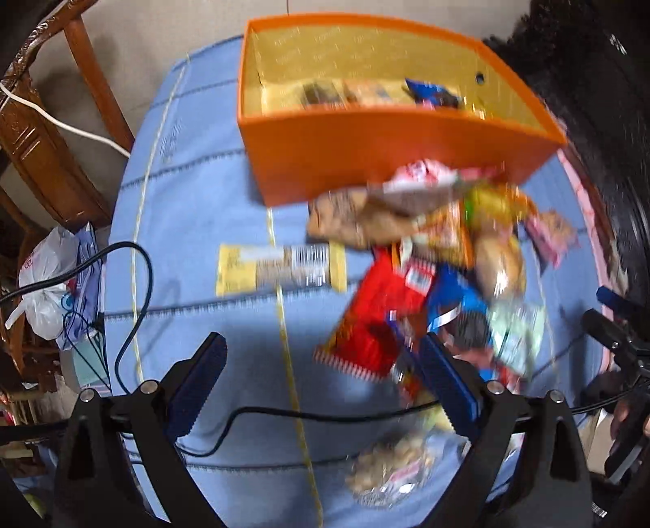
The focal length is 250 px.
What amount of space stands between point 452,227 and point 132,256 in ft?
1.008

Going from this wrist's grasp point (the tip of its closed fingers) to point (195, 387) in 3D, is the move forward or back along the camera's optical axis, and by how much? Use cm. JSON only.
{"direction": "back", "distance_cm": 5.6}

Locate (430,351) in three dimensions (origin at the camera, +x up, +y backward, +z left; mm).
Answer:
(-35, -93, -44)

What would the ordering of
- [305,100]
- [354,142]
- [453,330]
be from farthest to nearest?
1. [305,100]
2. [354,142]
3. [453,330]

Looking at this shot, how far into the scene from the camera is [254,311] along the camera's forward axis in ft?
0.666

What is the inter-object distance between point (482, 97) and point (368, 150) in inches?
11.27

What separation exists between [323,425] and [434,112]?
254 millimetres

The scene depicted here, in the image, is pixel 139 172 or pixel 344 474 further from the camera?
pixel 139 172

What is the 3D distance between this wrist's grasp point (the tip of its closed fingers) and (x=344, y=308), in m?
0.080

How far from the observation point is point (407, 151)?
175 millimetres

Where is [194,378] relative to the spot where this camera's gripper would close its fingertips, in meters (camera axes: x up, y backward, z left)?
(-0.005, 0.055, 0.046)

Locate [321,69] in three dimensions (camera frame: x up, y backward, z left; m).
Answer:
(0.268, -0.259, 0.003)

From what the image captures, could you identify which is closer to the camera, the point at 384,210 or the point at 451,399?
the point at 451,399

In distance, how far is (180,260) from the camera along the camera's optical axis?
210 mm

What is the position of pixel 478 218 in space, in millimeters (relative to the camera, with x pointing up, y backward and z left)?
(41, -178, -131)

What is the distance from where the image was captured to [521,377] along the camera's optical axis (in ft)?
0.601

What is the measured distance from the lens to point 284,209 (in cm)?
23.0

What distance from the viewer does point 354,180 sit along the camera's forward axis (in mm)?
206

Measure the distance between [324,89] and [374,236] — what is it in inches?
8.51

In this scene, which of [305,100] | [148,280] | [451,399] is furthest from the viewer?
[305,100]

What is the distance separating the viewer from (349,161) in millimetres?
178

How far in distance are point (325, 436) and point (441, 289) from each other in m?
0.153

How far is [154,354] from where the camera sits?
0.183 meters

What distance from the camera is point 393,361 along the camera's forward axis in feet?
0.586

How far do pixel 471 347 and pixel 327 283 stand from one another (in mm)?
124

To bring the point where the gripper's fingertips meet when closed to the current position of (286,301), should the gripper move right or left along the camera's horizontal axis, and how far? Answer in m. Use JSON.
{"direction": "left", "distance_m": 0.031}
